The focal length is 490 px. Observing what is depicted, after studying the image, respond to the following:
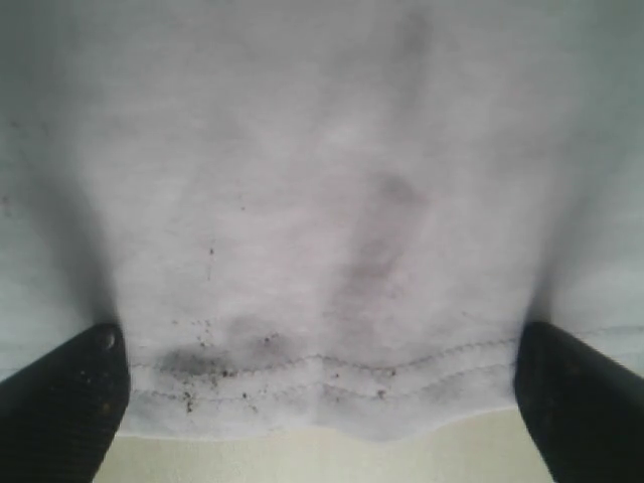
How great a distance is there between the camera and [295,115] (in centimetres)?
10.7

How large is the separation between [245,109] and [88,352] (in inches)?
2.34

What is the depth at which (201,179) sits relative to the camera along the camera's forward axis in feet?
0.36

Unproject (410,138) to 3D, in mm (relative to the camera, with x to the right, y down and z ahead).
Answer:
(19, -18, 108)

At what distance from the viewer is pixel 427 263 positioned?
0.12 metres

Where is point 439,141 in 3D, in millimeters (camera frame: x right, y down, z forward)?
(26, -18, 108)

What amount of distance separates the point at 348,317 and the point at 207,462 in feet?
0.19

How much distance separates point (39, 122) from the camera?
0.11 m

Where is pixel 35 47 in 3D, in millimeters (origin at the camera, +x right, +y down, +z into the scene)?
(-58, -36, 103)

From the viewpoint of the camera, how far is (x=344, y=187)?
11.1cm

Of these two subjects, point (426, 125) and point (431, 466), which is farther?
point (431, 466)

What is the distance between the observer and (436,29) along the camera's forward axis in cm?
10.1

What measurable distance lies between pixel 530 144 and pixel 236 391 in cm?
9.1

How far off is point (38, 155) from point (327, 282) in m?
0.07

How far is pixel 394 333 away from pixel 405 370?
0.035ft

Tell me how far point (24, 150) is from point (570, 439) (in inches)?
5.05

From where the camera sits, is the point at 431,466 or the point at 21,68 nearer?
the point at 21,68

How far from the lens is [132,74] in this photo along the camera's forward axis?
0.10m

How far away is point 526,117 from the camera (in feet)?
0.35

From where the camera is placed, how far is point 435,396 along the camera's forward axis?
0.13 meters
